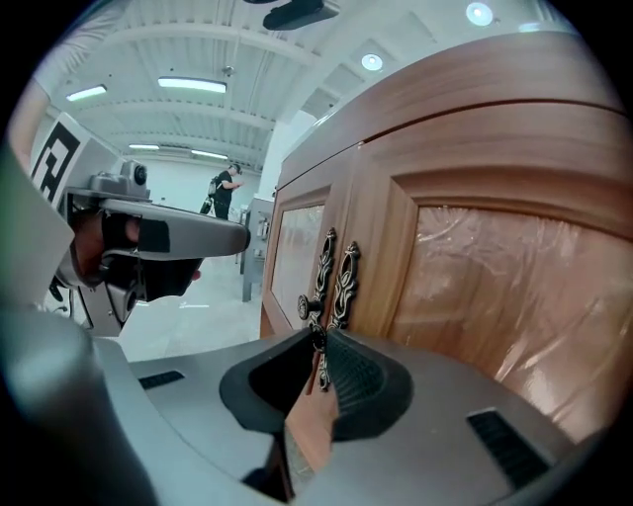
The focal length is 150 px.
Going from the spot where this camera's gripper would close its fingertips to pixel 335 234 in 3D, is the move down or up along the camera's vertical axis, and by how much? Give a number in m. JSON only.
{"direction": "up", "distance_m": 0.069}

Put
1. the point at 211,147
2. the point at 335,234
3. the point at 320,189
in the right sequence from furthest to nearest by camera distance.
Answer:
the point at 211,147 → the point at 320,189 → the point at 335,234

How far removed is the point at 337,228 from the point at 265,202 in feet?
3.37

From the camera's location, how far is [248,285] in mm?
1080

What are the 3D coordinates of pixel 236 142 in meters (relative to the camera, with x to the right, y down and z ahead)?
(-2.568, -3.442, 3.624)

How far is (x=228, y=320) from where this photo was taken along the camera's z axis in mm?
810

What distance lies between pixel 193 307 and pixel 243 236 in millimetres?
1138

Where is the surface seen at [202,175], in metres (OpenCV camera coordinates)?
(-4.468, -2.984, 4.400)

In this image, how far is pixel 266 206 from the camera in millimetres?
1013

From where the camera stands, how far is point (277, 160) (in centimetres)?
268.2

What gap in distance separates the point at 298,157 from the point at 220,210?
3.20 meters

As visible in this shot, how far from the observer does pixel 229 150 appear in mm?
3921

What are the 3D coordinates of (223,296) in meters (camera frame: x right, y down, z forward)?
(-0.802, 0.358, 1.082)

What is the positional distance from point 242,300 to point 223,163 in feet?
19.93

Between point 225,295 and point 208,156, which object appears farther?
point 208,156

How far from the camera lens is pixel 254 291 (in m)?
1.31

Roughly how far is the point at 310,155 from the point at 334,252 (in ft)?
0.46

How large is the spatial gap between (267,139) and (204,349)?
4412 millimetres

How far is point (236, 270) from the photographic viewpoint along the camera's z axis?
70.22 inches

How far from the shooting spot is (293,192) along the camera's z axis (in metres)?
0.25

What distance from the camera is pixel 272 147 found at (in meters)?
2.55

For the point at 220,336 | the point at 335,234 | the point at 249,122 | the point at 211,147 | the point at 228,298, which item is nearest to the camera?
the point at 335,234

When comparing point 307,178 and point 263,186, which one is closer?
point 307,178

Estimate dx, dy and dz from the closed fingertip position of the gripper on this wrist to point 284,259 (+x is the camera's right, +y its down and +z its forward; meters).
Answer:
(-0.063, -0.042, 0.182)

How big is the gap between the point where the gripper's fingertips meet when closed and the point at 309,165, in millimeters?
180

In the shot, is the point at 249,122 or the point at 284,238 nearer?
the point at 284,238
